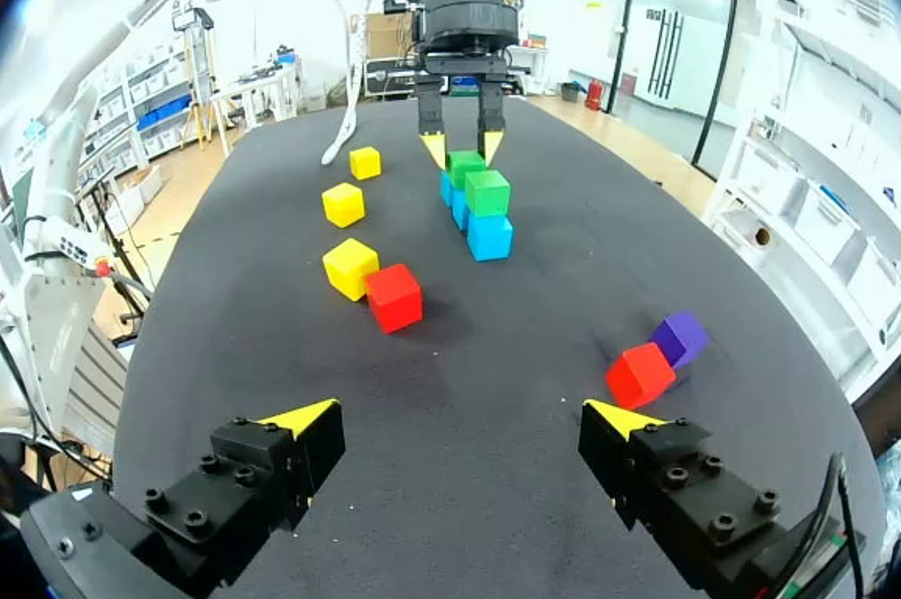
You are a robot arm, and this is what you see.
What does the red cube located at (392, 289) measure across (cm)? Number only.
3.4
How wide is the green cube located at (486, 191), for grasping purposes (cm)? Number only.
3.5
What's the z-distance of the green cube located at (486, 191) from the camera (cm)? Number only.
24.9
